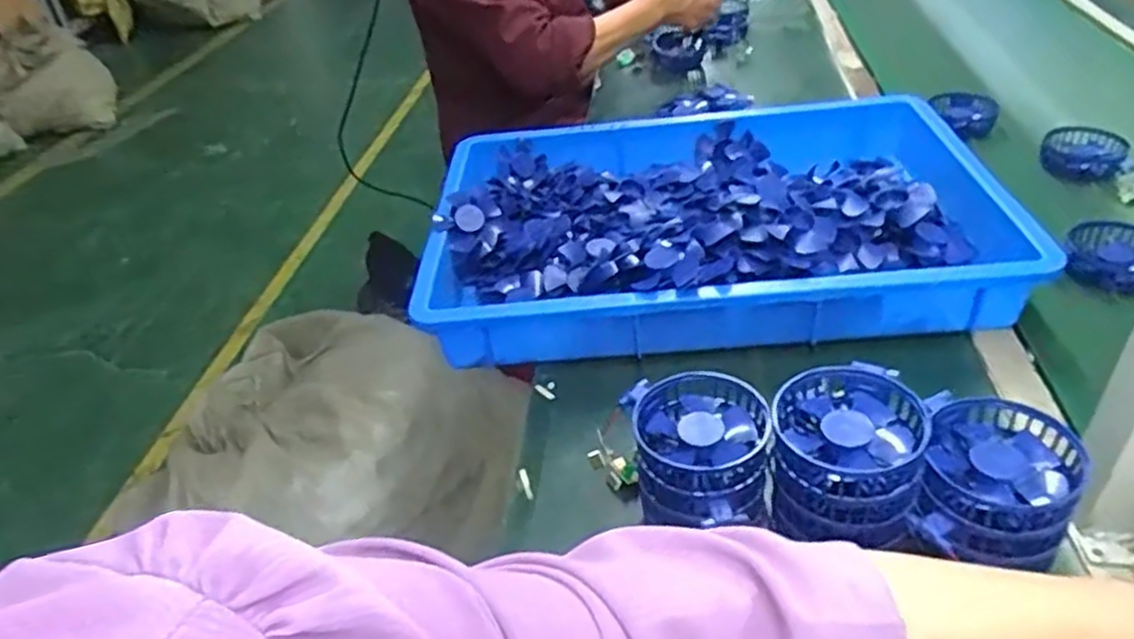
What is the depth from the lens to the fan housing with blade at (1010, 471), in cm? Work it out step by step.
Opposite edges: (922, 481), (1087, 481)
Physical span across the line of sight ≈ 10.4 cm
Apparent span = 1087 − 922 = 165 px
Focal length ≈ 750 px
Distance from the camera = focal length × physical span / apparent span = 750 × 10.4 / 165 = 47.3 cm
